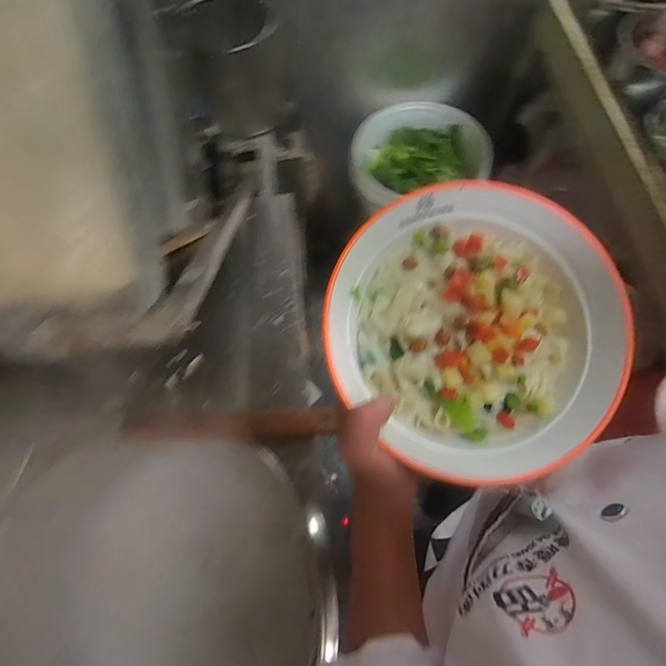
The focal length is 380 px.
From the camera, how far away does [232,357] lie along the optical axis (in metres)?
0.617

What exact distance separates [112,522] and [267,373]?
15.78 inches

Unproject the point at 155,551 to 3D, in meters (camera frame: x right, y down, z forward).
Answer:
(-0.322, 0.398, 0.682)

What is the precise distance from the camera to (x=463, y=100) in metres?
0.972

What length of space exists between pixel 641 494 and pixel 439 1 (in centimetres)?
96.4

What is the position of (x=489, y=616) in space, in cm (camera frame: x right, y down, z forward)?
(8.4, 15.2, 20.1)

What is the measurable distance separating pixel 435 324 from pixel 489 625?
187 millimetres

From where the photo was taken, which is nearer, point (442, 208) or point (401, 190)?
point (442, 208)

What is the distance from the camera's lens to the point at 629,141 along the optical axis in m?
0.516

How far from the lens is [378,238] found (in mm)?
304

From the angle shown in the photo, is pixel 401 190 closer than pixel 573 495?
No

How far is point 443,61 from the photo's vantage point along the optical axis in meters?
0.928

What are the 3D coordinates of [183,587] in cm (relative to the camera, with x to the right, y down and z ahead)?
(-26.6, 45.3, 66.8)

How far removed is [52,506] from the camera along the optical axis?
0.643 meters

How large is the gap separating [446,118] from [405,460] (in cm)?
90.9

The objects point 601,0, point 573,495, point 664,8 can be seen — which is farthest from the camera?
point 601,0

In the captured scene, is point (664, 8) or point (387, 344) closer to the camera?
point (387, 344)

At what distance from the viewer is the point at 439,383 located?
289 mm

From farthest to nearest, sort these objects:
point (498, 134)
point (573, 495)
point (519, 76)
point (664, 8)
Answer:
point (498, 134), point (519, 76), point (664, 8), point (573, 495)

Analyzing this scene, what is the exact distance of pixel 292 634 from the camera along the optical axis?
2.123 feet

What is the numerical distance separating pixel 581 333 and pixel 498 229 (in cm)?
10.8

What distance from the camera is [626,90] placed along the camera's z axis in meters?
0.568

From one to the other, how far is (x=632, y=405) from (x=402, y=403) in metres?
0.453
